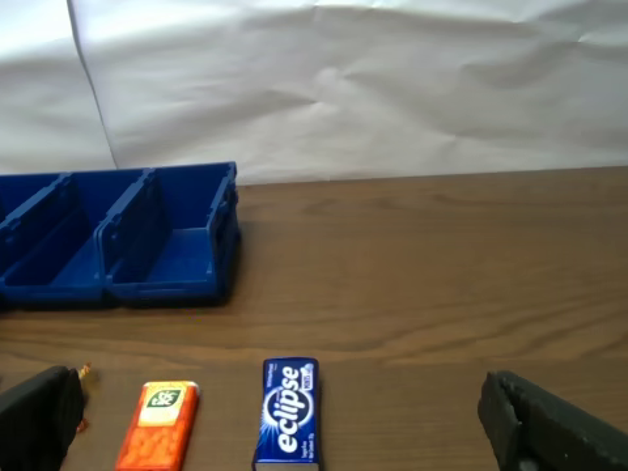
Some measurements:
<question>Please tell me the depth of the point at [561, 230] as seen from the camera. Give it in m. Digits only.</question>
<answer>0.480</answer>
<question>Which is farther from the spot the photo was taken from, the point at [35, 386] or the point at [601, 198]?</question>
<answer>point at [601, 198]</answer>
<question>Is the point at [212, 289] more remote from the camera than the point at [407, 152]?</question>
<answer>No</answer>
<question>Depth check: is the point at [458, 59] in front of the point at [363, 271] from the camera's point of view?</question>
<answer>No</answer>
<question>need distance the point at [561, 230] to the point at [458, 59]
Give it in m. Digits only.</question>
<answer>0.236</answer>
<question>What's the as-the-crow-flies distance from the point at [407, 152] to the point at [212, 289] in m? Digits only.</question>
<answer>0.357</answer>
